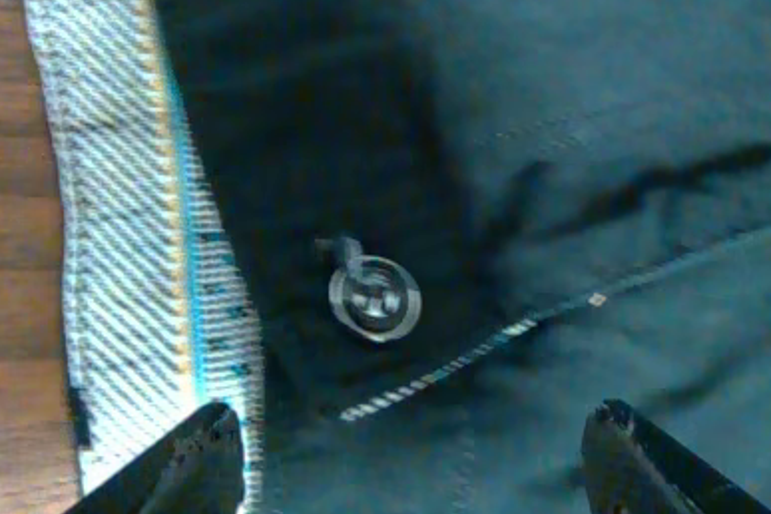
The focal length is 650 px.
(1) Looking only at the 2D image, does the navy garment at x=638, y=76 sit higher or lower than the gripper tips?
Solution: Higher.
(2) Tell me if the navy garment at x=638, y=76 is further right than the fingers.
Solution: Yes.
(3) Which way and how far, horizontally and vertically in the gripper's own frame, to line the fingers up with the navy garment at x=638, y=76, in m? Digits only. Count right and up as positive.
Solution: (0.052, 0.033)
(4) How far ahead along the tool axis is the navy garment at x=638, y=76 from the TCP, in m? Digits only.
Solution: 0.076
